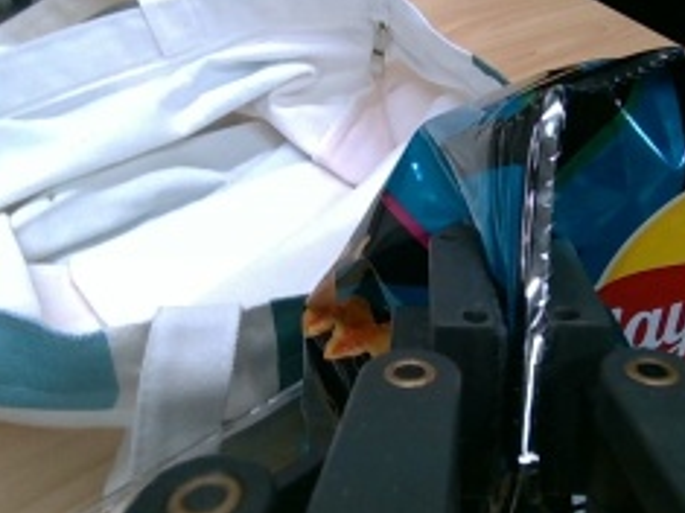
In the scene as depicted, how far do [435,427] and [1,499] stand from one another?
0.812ft

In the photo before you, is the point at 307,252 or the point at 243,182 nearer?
the point at 307,252

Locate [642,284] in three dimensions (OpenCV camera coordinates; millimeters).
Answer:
(60, 6, 121)

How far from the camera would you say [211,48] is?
0.362m

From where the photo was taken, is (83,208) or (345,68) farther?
(345,68)

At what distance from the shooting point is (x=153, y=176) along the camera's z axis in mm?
355

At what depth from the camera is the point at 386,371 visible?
0.240 ft

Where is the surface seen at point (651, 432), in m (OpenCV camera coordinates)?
(0.030, 0.017, 0.059)

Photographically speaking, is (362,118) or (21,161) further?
(362,118)

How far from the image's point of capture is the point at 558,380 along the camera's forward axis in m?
0.080

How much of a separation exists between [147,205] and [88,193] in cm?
2.8

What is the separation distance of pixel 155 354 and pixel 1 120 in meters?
0.222

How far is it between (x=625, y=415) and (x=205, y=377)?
0.446ft

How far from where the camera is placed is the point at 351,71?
1.235 feet

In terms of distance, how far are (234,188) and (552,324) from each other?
0.306m

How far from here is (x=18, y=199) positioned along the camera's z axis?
333 millimetres

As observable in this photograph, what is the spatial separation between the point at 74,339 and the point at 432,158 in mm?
115

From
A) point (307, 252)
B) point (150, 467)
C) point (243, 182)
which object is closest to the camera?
point (150, 467)

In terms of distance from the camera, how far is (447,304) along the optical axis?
0.278 ft

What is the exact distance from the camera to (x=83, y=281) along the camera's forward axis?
1.054 feet

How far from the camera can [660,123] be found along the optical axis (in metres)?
0.105

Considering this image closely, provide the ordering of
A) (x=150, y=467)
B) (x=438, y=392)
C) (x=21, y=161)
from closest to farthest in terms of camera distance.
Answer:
(x=438, y=392)
(x=150, y=467)
(x=21, y=161)

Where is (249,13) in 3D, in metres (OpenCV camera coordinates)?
(-0.051, -0.135, 0.356)
